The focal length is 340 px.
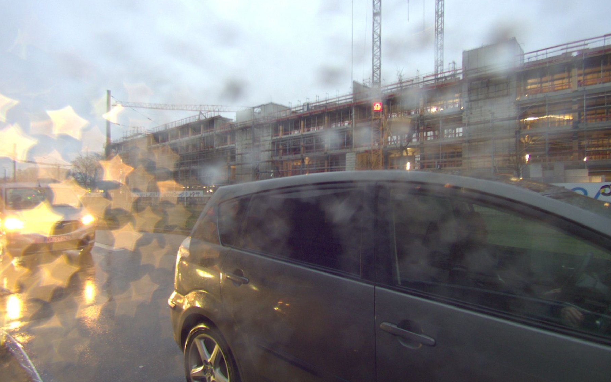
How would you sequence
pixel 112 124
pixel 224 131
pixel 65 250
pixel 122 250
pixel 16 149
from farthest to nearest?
pixel 224 131
pixel 16 149
pixel 112 124
pixel 122 250
pixel 65 250

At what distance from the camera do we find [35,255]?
712cm

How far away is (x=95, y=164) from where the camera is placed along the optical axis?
30.1 meters

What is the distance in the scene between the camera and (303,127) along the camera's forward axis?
2383 inches

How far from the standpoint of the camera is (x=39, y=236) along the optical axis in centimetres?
722

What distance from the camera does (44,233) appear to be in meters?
7.28

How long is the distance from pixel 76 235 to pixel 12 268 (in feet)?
4.16

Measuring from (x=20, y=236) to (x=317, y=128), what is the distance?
2094 inches

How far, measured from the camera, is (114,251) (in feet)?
27.5

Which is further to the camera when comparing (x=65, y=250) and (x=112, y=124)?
(x=112, y=124)

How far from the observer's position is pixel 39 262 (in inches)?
281

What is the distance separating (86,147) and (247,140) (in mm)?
41781

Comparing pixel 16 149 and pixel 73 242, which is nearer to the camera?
pixel 73 242

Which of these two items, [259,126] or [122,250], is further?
[259,126]

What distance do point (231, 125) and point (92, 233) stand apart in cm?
6787

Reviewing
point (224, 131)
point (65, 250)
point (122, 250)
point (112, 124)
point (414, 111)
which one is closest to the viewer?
point (65, 250)

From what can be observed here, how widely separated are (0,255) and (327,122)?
5254 cm

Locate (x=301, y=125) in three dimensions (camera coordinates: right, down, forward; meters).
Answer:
(-0.74, -11.36, 60.58)

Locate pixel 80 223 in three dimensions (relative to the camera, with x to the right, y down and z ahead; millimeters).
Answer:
(-5300, 733, 7859)

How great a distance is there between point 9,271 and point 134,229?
6603 mm

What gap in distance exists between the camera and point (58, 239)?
7.44 metres

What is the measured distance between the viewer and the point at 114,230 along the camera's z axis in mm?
13754

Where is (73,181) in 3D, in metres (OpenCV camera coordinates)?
(-5.32, -0.21, 7.63)
